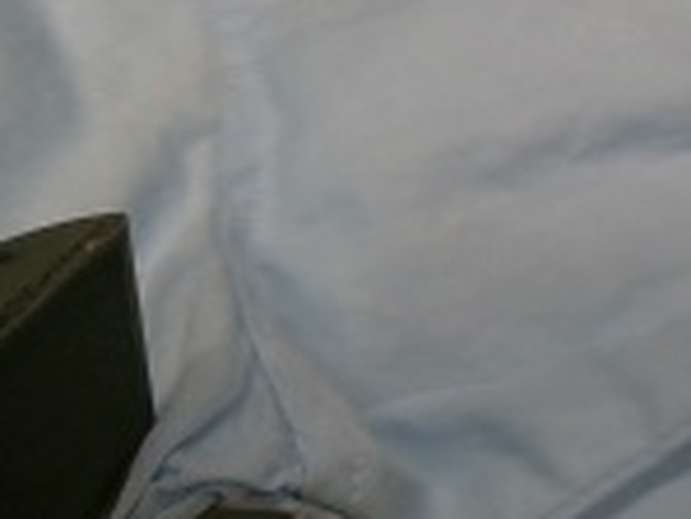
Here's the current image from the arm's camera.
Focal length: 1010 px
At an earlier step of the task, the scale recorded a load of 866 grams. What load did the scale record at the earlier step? 866 grams.
How far into the scene is the spot at (633, 39), counting from the camera, in mm? 150
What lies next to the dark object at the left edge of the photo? A pale blue, wrinkled piece of fabric lies next to the dark object.
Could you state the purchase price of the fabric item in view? The photo cannot show its price.
How far into the scene is the shirt located at (605, 67), counting from the camera, in mm? 148
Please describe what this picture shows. The picture shows a blurry close-up of light blue, creased fabric with a seam running through it, and a dark, angular object at the left edge.
